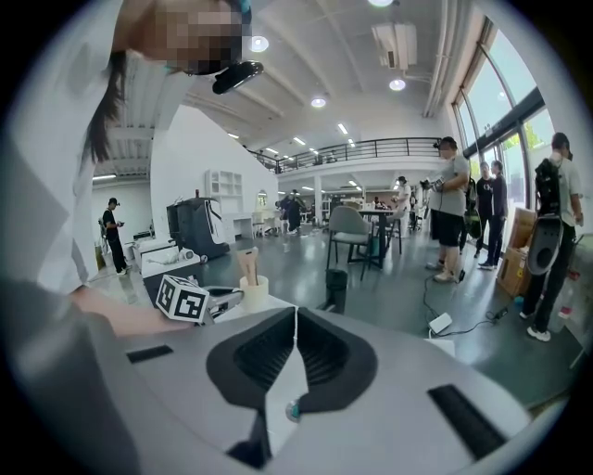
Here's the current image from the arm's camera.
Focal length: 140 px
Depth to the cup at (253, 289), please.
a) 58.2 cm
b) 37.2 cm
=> b
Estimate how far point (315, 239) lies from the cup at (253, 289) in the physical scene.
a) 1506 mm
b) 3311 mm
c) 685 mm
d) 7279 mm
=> b
